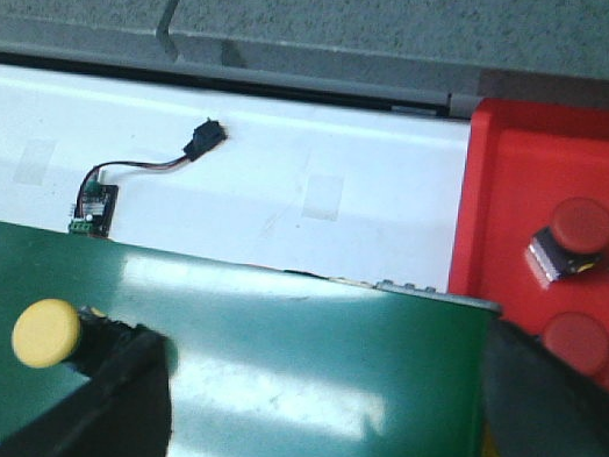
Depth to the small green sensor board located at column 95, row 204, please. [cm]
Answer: Approx. 50.7 cm.
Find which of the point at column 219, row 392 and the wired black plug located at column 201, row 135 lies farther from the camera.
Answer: The wired black plug located at column 201, row 135.
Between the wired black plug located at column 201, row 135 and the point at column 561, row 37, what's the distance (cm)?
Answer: Approx. 29.8 cm.
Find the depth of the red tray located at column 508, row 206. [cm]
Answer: Approx. 44.8 cm.
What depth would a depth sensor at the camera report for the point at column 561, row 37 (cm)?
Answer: Approx. 38.7 cm.
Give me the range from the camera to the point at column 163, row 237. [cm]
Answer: Approx. 49.3 cm.
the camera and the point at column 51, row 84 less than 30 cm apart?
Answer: No.
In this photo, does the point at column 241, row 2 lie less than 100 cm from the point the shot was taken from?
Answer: Yes.
